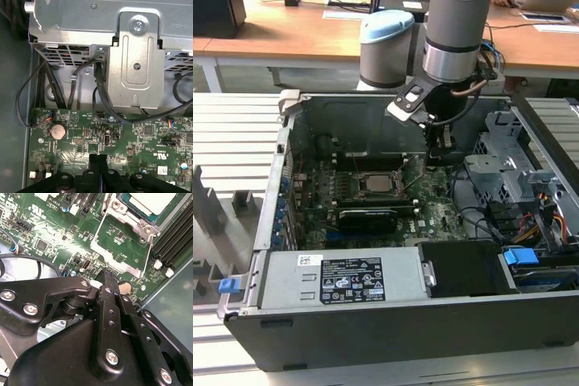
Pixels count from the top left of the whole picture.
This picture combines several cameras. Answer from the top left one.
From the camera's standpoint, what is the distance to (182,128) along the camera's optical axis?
224 millimetres

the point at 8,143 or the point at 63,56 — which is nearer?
the point at 8,143

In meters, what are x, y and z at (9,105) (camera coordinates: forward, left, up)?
(0.158, 0.090, -0.009)

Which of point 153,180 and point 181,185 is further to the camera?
point 181,185

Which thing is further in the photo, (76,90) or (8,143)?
(76,90)

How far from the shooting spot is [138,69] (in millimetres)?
141

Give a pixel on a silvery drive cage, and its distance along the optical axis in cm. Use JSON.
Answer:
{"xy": [136, 60], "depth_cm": 14.1}

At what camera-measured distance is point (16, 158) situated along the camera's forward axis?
0.181 metres

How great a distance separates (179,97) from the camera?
212mm

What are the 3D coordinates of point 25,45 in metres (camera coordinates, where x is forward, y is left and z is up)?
(0.188, 0.086, 0.061)

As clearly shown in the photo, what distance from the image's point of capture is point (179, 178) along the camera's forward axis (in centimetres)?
22.0

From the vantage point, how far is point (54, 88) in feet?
0.740

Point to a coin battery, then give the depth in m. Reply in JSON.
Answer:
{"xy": [58, 130], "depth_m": 0.209}

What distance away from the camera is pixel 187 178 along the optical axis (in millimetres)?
221

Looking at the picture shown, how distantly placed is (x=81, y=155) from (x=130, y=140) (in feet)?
0.233

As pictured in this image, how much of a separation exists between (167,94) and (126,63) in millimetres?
128

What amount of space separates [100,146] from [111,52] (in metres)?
0.131

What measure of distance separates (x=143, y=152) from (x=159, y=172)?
3.5cm

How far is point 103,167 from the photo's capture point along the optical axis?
0.409ft
